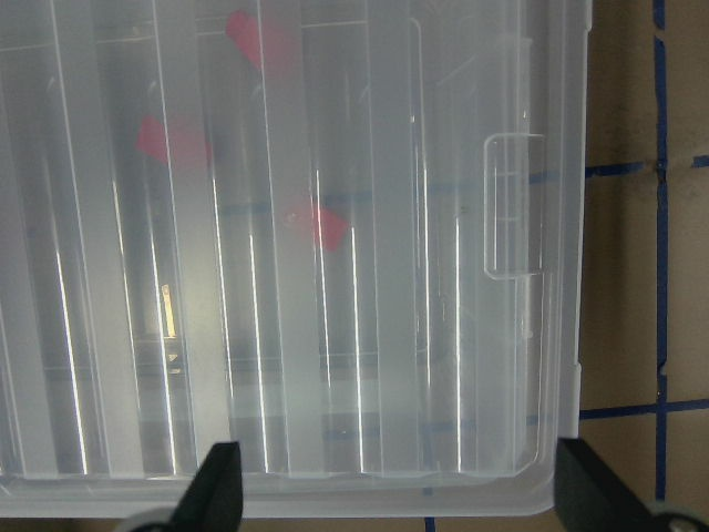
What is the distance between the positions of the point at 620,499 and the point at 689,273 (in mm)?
463

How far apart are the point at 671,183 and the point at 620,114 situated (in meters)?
0.08

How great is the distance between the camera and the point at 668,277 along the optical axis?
49.4cm

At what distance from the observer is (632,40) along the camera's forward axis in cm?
45.9

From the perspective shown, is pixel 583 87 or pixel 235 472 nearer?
pixel 235 472

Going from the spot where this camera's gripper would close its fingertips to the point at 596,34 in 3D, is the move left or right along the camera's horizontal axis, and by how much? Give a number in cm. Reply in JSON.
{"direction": "right", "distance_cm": 20.1}

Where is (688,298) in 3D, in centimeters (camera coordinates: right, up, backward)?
(31.8, -3.5, -49.6)

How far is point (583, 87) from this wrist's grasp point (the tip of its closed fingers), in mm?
246

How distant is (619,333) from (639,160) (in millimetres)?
167

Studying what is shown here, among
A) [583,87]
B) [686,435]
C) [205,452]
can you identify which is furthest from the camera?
[686,435]

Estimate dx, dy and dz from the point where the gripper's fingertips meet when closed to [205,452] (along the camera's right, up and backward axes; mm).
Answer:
(-123, -77, -209)

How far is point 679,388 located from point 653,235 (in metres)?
0.16

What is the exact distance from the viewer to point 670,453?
0.52 m

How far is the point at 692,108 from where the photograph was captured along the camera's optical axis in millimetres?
467

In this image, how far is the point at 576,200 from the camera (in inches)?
12.24

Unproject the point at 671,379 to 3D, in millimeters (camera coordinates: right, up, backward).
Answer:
(311, -117, -510)

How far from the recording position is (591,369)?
20.09 inches

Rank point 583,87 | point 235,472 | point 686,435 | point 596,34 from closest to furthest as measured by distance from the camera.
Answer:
point 235,472, point 583,87, point 596,34, point 686,435

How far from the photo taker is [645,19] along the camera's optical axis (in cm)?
45.6

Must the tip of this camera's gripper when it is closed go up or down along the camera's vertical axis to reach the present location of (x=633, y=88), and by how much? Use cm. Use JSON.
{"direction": "up", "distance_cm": 21.9}

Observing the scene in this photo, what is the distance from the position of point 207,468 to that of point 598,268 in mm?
455

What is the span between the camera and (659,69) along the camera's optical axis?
463 millimetres

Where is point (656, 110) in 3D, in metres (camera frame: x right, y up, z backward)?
(0.271, 0.140, -0.469)

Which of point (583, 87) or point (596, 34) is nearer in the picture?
point (583, 87)

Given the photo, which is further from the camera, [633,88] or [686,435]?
[686,435]

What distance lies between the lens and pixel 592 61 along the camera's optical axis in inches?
18.23

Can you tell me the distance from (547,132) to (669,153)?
0.25m
